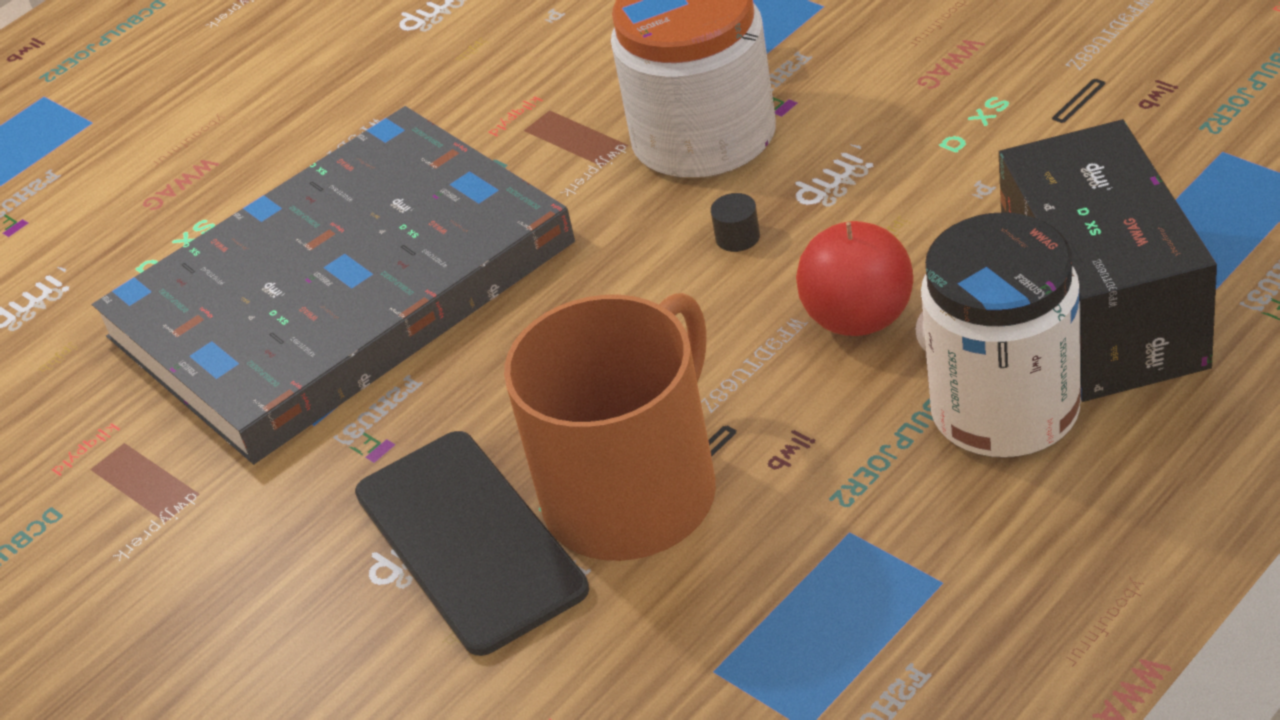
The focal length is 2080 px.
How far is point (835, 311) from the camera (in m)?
1.095
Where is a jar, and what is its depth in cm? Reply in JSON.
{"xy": [1002, 334], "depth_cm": 98.5}
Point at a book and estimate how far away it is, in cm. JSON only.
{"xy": [332, 280], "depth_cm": 118.8}
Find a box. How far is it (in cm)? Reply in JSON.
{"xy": [1119, 255], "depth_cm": 103.4}
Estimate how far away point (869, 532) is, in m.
1.026
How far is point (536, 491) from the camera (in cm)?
104.7
